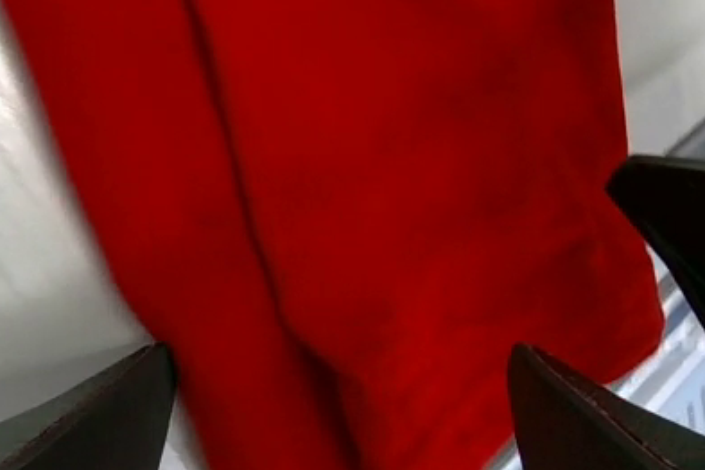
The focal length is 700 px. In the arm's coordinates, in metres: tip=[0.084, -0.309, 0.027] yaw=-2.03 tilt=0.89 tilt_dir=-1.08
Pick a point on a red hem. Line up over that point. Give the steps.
Red hem: at (357, 377)
Where the gripper would land: (272, 330)
Gap right in the picture ≈ 0.021 m
Gap up in the picture ≈ -0.014 m
Picture right, in the arm's axes = (cos(yaw), sin(yaw)) = (cos(-2.03), sin(-2.03)) = (-0.443, -0.896)
Picture up, in the arm's axes = (-sin(yaw), cos(yaw)) = (0.896, -0.443)
Move = gap right × picture right + gap up × picture up = 0.021 × (-0.443, -0.896) + (-0.014) × (0.896, -0.443) = (-0.022, -0.013) m
Target = tip + move = (0.084, -0.309) + (-0.022, -0.013) = (0.062, -0.322) m
Length of the move = √((-0.022)² + (-0.013)²) = 0.026 m
Lined up to begin with (within 0.02 m)? 0.026 ≥ 0.02, so no
